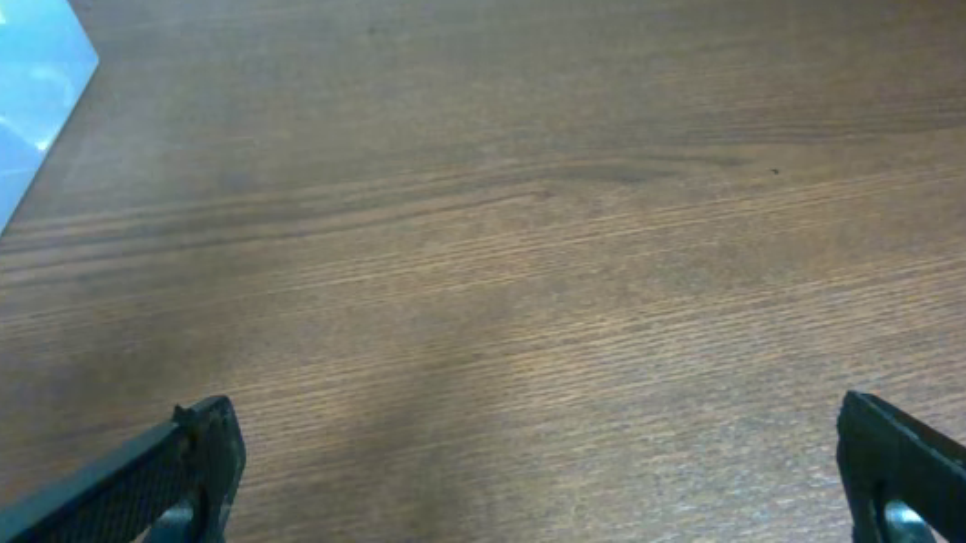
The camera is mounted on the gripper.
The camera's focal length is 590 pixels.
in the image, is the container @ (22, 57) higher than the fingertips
Yes.

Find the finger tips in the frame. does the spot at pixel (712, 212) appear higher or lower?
Higher.

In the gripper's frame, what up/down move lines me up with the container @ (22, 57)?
Up by 0.025 m.

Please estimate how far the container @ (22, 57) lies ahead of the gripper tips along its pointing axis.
0.196 m.

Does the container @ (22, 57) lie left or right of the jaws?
Left.

